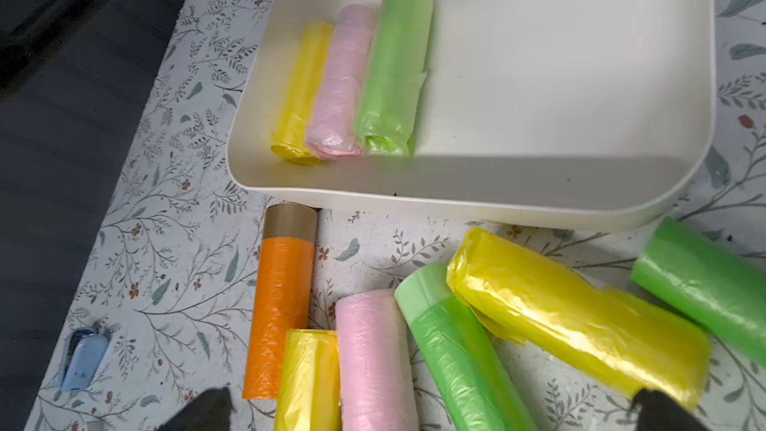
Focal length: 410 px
Q1. Which way would a fan aimed from the green roll @ (394, 67) at the yellow roll @ (579, 328) push the air, left or right as seen by the camera?
A1. Right.

Q2. In the camera image, is it false that the yellow roll @ (579, 328) isn't on the green roll @ (394, 67)'s right?
A2. Yes.

Q3. If a grayscale depth render shows close things white and distant things black, which would be blacker, the yellow roll @ (579, 328) or the green roll @ (394, 67)?
A3. The green roll.

Q4. For a time-of-flight sensor at the lens, would the yellow roll @ (579, 328) or the green roll @ (394, 67) return its echo later? Answer the green roll @ (394, 67) or the yellow roll @ (579, 328).
A4. The green roll.

